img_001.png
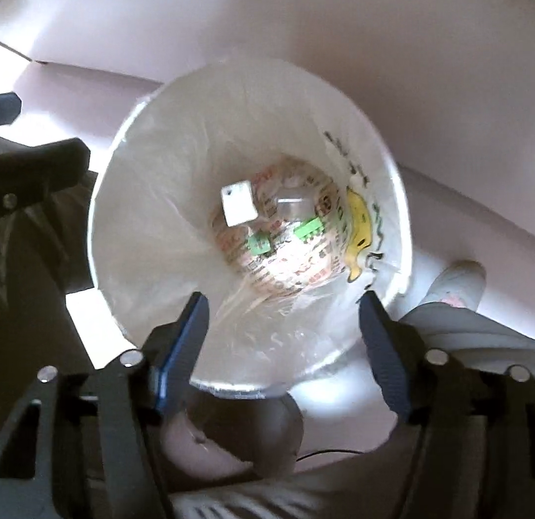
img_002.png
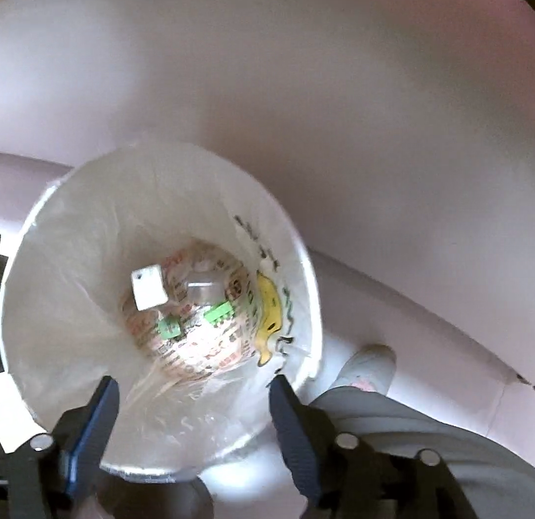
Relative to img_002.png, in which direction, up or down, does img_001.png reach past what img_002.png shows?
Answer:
down
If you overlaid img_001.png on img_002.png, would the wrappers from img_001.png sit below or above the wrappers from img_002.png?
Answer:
above
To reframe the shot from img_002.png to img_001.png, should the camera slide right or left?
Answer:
left
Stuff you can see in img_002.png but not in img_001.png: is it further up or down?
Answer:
up
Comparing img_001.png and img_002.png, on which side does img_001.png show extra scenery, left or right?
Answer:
left
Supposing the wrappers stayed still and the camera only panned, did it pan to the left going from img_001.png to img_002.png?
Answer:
no
